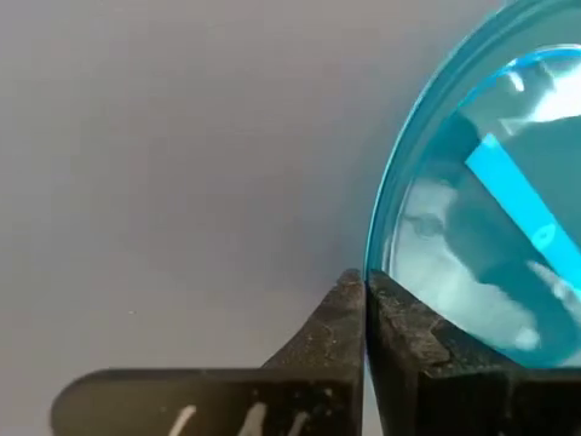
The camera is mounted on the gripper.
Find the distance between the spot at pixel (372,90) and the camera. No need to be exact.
4 in
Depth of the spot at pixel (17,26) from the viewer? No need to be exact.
3 in
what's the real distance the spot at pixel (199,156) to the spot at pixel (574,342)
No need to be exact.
6 in
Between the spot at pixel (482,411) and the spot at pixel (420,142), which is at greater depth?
the spot at pixel (420,142)
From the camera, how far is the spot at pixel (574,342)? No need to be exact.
6 in
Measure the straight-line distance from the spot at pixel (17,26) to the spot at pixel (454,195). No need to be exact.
4 in
